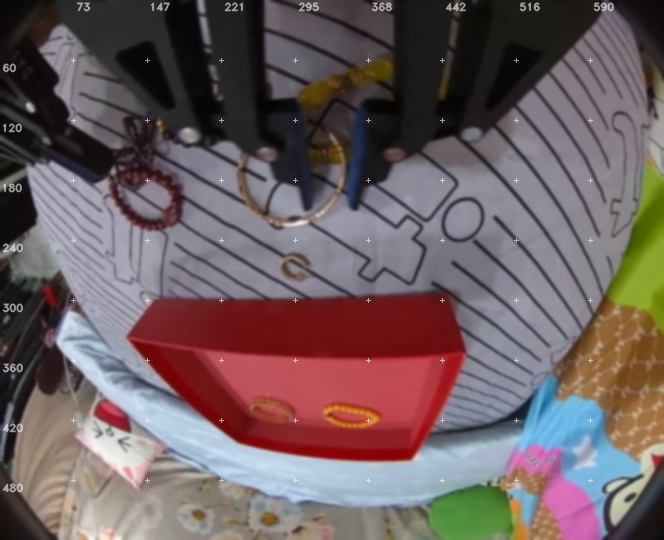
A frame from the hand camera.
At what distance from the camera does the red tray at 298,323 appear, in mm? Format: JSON {"answer_mm": 146}
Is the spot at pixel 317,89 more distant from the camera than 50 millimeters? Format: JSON {"answer": true}
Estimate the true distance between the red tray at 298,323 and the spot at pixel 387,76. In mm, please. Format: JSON {"answer_mm": 138}
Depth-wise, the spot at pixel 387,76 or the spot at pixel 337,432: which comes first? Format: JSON {"answer": "spot at pixel 387,76"}
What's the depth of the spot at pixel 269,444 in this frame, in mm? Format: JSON {"answer_mm": 282}
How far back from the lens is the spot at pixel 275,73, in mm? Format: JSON {"answer_mm": 95}
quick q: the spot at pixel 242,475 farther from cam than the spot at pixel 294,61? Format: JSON {"answer": true}
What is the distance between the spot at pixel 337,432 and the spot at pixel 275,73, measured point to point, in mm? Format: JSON {"answer_mm": 367}
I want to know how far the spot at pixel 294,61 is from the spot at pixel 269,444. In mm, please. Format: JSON {"answer_mm": 394}
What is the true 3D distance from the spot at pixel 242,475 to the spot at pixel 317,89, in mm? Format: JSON {"answer_mm": 1023}
